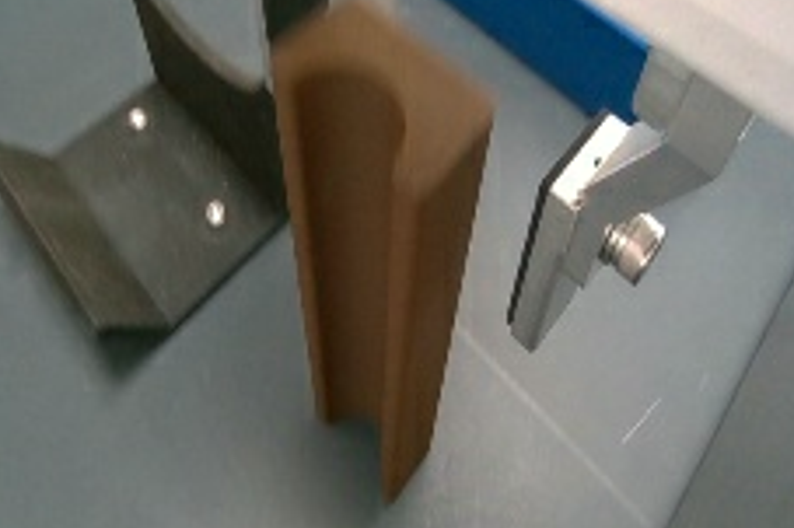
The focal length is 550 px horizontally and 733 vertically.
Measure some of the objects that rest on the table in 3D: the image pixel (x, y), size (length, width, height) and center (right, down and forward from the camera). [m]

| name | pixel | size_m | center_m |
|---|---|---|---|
| brown grooved block | [383, 138] | [0.048, 0.030, 0.150] | [-0.007, 0.016, 0.184] |

